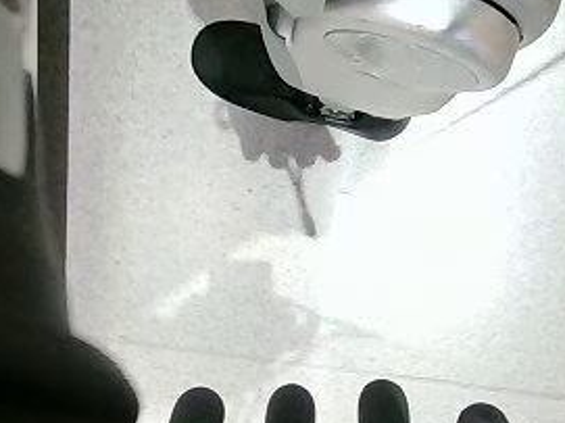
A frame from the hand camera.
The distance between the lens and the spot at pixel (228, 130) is 0.562m.
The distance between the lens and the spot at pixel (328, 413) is 0.576m.
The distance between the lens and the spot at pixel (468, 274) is 0.563m.
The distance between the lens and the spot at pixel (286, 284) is 0.571m.
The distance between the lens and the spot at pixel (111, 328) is 0.572m.
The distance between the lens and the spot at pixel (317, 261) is 0.569m.
